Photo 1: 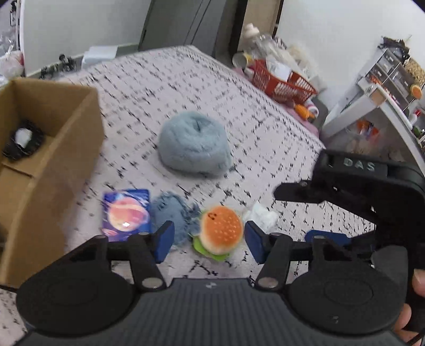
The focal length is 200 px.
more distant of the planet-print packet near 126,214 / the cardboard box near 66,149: The planet-print packet
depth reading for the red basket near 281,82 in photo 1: 44.6 centimeters
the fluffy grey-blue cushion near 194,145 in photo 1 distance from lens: 21.1 centimeters
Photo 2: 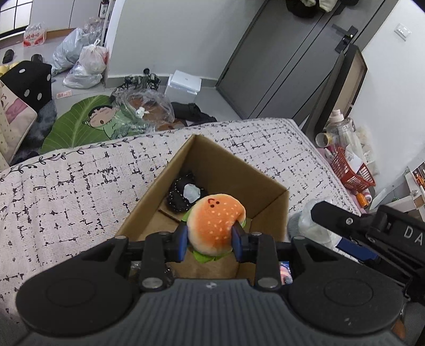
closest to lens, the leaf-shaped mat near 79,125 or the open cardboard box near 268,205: The open cardboard box
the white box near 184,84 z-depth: 109.4 centimeters
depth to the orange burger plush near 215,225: 12.7 centimeters
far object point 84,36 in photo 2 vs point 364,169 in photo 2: Point 84,36 in photo 2
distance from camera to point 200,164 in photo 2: 27.7 centimeters
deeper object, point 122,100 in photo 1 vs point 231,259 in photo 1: Point 122,100 in photo 1
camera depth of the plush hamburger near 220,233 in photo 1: 18.6 centimeters
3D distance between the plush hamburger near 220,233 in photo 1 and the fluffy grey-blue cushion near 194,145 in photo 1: 9.6 centimeters
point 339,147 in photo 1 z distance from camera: 75.8 centimeters
